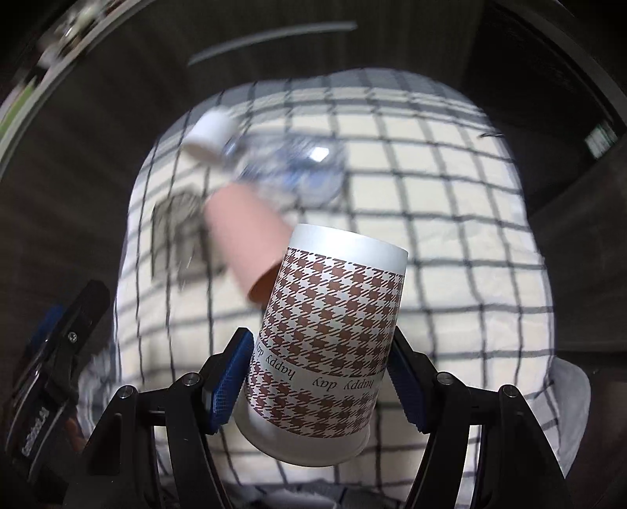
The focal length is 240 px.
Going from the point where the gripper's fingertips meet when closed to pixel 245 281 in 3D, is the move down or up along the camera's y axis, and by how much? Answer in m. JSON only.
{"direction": "up", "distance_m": 0.027}

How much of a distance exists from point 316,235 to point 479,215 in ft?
0.78

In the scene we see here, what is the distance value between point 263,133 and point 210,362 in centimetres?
30.6

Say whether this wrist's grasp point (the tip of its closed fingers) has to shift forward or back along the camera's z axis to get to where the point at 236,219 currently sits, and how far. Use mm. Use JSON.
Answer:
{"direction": "forward", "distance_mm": 61}

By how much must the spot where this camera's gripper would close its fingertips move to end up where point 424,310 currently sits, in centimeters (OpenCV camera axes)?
(10.3, 0.3, 8.6)

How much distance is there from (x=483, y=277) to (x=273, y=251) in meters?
0.21

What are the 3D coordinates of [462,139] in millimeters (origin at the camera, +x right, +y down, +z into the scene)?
(199, -177, 252)

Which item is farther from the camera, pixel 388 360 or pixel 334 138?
pixel 334 138

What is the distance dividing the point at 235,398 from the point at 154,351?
0.768ft

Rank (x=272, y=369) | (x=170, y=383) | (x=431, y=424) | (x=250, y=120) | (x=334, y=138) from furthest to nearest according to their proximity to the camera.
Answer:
(x=250, y=120)
(x=334, y=138)
(x=170, y=383)
(x=272, y=369)
(x=431, y=424)

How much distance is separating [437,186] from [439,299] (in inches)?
5.09

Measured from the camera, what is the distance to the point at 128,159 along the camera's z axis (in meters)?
0.74

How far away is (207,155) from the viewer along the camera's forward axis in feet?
0.82

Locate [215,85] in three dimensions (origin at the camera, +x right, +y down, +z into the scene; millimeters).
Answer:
(-398, -722, 684)

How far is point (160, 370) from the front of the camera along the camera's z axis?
9.13 inches

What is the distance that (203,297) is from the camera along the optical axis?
247 millimetres

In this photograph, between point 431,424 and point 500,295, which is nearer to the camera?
point 431,424

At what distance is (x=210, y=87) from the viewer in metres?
0.69

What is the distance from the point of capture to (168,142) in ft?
1.06

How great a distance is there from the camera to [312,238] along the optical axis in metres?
0.09

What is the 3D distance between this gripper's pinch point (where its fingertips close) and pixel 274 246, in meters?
0.08

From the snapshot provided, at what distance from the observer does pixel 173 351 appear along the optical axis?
236 mm

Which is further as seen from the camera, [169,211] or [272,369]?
[169,211]

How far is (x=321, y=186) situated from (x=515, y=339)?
0.922 feet

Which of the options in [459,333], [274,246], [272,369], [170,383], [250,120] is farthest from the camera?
[250,120]

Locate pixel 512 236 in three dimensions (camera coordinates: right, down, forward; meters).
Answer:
(0.233, -0.039, 0.216)

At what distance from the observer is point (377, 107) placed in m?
0.28
